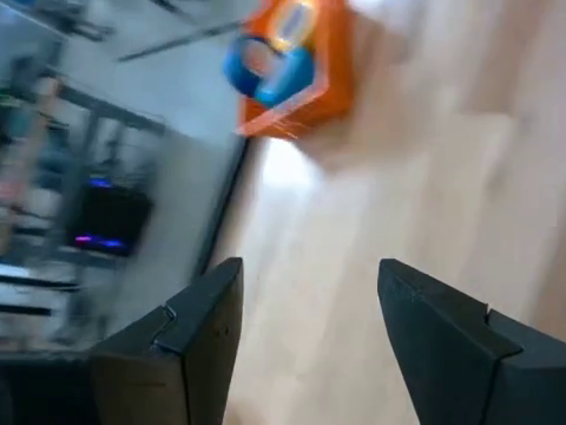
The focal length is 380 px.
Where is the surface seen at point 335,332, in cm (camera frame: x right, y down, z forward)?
(4.1, 9.5, 30.3)

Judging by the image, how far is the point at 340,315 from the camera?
0.30 m

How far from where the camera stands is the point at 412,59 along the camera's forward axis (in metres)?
0.32

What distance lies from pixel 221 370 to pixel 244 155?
39.4cm

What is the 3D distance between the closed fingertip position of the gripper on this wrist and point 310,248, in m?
0.24

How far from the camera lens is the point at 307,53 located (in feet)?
1.13

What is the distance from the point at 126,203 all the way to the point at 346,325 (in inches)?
101.61

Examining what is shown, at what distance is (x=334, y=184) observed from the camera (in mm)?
347

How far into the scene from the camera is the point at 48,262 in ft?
9.89

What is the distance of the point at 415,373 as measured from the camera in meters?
0.08

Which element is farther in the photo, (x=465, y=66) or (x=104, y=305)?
(x=104, y=305)

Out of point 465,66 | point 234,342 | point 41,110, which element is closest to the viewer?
point 234,342

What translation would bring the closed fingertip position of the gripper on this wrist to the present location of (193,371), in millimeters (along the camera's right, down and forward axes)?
(-23, 7, -45)

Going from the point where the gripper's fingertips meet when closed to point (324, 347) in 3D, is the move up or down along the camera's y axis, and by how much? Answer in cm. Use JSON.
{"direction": "down", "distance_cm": 8.9}

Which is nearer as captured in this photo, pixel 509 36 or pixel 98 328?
pixel 509 36

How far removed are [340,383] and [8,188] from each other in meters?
2.91

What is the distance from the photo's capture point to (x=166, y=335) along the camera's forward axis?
2.50 inches

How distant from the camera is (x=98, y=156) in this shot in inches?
110.79

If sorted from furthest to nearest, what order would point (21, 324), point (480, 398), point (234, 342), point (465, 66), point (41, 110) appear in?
point (21, 324) > point (41, 110) > point (465, 66) > point (234, 342) > point (480, 398)

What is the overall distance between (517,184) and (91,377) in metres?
0.26

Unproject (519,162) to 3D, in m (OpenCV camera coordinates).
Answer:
(0.146, -0.031, 0.236)

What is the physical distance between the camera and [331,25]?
1.117 ft

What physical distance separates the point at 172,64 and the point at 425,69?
3.29 m

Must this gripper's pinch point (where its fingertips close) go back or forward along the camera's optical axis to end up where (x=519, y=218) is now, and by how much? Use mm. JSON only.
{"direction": "forward", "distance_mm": 118}

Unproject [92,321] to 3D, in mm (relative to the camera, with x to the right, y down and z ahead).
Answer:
(-1550, 887, 3050)

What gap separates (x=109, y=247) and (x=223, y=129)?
47.22 inches
